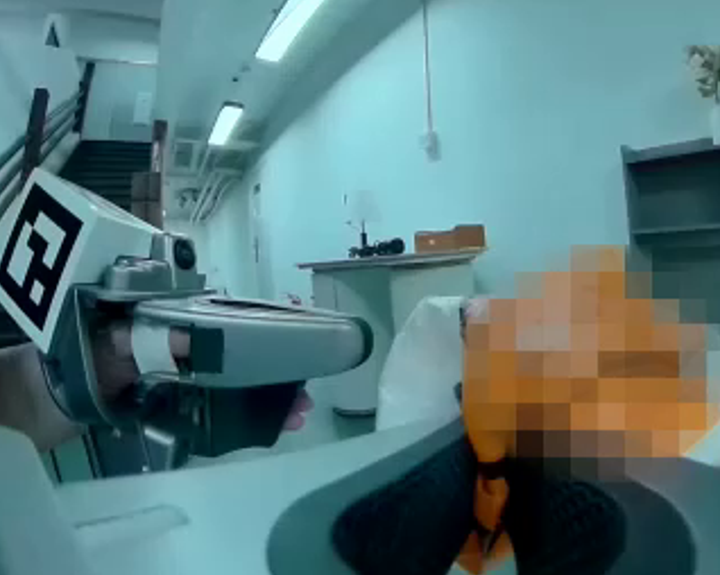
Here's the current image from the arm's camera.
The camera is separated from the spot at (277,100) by 371.8 centimeters.
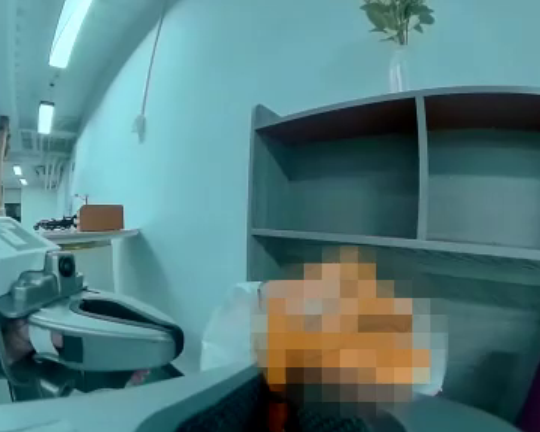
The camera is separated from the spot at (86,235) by 58.8 centimeters.
